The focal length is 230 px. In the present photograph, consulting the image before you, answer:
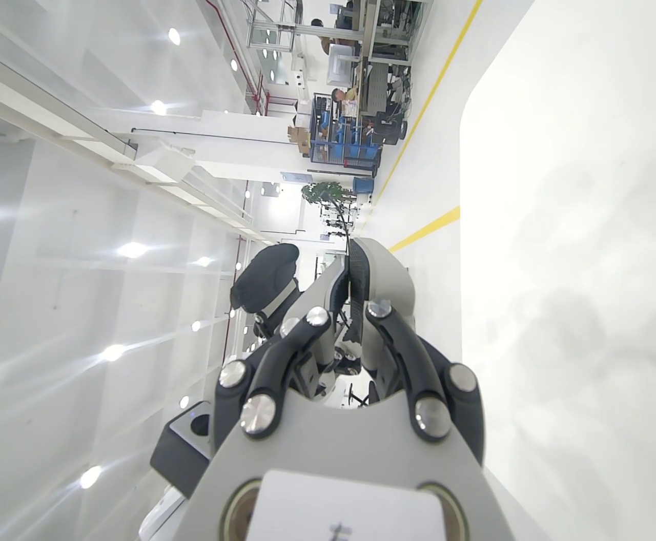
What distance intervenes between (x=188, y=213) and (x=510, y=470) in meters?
6.46

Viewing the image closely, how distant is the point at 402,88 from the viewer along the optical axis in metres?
3.39

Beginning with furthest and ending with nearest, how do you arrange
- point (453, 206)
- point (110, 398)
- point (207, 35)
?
point (207, 35), point (110, 398), point (453, 206)

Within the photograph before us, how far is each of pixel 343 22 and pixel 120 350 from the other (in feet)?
21.33

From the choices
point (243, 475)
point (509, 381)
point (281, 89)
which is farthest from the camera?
point (281, 89)

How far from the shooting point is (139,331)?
423.3cm

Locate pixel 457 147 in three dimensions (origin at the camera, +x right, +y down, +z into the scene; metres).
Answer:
(0.864, -0.831, 1.794)

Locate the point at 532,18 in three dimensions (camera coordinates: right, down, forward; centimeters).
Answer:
(23.2, -29.4, 28.5)

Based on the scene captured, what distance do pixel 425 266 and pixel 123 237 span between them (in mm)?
4999

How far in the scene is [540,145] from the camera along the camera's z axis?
0.853 ft

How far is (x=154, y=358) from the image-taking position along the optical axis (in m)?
4.49

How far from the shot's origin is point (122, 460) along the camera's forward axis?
3.94 metres

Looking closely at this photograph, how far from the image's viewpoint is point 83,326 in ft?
11.23

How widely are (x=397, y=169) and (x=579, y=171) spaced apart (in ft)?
11.99

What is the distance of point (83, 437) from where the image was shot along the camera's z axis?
3.38m

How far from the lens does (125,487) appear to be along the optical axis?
13.111 ft

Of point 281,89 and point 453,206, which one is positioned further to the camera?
point 281,89

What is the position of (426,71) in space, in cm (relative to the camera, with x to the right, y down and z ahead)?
(91.8, -212.9, 267.5)

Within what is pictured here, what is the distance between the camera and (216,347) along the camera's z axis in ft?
20.21

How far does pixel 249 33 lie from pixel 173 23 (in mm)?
2296

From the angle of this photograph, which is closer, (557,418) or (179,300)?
(557,418)

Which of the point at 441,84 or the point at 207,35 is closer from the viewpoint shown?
the point at 441,84

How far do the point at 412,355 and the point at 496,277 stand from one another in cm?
30.0
